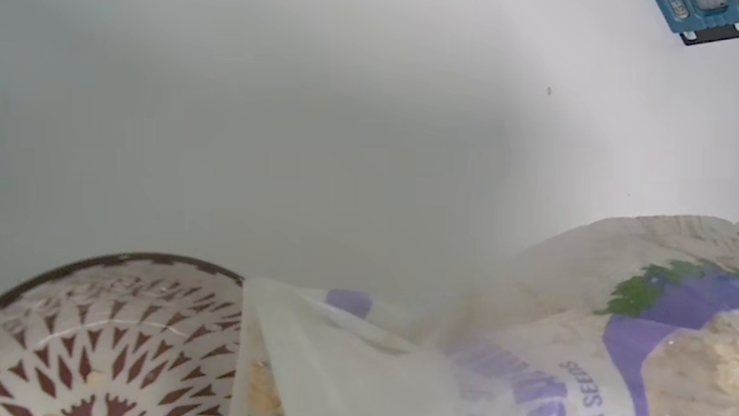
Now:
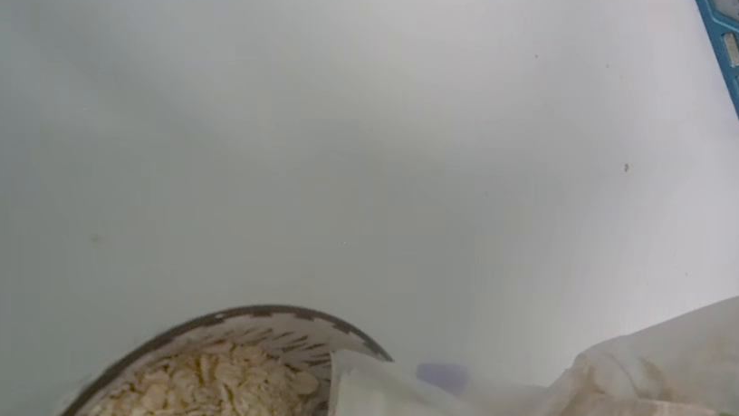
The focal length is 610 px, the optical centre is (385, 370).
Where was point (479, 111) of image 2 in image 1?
[377, 46]
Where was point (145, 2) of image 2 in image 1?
out of view
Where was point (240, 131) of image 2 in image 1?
[118, 88]
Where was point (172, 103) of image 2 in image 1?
[40, 66]
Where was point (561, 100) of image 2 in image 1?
[467, 27]
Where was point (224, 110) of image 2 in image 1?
[97, 67]
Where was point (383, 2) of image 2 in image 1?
out of view
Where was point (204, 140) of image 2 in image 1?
[80, 100]
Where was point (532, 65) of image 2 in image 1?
out of view
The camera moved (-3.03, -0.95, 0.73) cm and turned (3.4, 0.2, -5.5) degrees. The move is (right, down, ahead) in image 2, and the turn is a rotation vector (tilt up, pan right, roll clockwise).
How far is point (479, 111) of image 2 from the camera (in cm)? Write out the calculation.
Match in image 1: (377, 46)
Lens distortion: small, but non-square pixels can throw off triangulation
Depth by eye: about 24.0 cm
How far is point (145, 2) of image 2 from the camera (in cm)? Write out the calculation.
Match in image 1: out of view, so can't triangulate
Depth by eye: about 15.3 cm
